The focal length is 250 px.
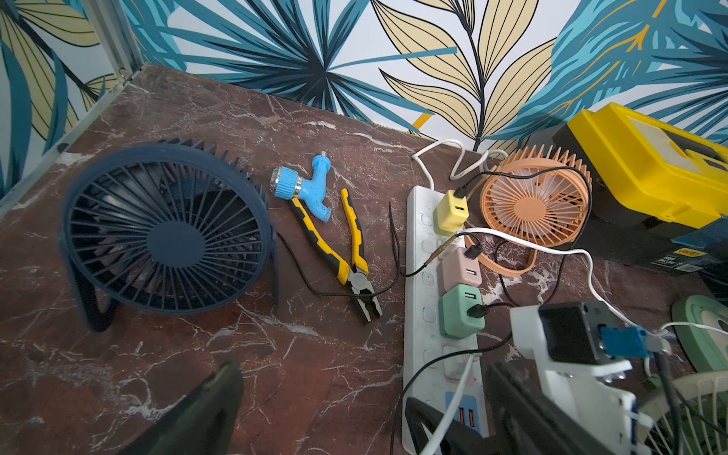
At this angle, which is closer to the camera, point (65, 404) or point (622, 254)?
point (65, 404)

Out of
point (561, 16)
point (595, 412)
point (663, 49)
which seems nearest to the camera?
point (595, 412)

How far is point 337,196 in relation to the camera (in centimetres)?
37.7

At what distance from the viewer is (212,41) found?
413mm

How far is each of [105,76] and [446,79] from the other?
566 mm

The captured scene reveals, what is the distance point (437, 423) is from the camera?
0.175 metres

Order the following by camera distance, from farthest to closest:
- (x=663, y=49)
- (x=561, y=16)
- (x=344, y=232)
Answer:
(x=663, y=49)
(x=561, y=16)
(x=344, y=232)

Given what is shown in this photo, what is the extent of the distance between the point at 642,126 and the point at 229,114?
615 mm

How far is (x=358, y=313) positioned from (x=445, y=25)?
0.425 metres

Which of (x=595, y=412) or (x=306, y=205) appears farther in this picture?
(x=306, y=205)

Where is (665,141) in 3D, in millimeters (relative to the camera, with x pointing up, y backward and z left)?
(114, -363, -432)

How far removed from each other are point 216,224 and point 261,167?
0.623ft

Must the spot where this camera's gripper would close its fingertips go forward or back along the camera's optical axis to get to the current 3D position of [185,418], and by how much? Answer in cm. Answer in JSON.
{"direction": "back", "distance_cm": 2.8}

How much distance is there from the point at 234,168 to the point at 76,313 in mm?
195

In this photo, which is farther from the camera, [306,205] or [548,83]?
[548,83]

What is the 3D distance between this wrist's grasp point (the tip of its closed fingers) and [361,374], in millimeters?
192

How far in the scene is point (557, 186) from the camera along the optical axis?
323 mm

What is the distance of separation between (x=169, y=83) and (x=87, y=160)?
0.554ft

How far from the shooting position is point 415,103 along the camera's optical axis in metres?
0.494

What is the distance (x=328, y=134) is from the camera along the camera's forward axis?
44.1cm

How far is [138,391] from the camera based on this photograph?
210mm

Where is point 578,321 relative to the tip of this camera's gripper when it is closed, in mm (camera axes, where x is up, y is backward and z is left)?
(-1, -51, -123)

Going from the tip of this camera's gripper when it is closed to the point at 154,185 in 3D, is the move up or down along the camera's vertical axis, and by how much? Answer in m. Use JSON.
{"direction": "up", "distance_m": 0.076}

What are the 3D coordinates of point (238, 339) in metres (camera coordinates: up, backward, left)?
(-0.103, -0.249, 0.121)

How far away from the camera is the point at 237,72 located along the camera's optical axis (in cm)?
44.9

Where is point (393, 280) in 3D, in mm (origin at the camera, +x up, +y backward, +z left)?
(-65, -328, -39)

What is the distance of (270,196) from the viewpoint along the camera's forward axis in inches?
13.47
